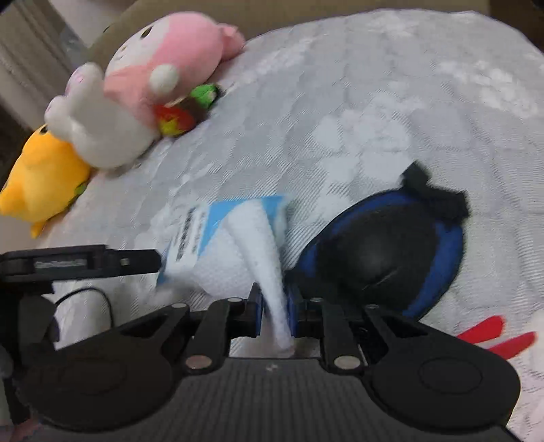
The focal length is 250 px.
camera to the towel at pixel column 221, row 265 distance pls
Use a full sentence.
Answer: The towel at pixel column 221, row 265 appears at a camera distance of 15.6 centimeters.
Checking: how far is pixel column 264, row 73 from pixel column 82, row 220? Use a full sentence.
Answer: From pixel column 264, row 73 to pixel column 82, row 220 it is 45.8 centimeters.
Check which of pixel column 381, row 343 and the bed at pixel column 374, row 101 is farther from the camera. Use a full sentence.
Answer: Looking at pixel column 381, row 343 and the bed at pixel column 374, row 101, the one further back is the bed at pixel column 374, row 101.
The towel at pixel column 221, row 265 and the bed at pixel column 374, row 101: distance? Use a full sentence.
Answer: The bed at pixel column 374, row 101 lies at a distance from the towel at pixel column 221, row 265 of about 24.6 centimeters.
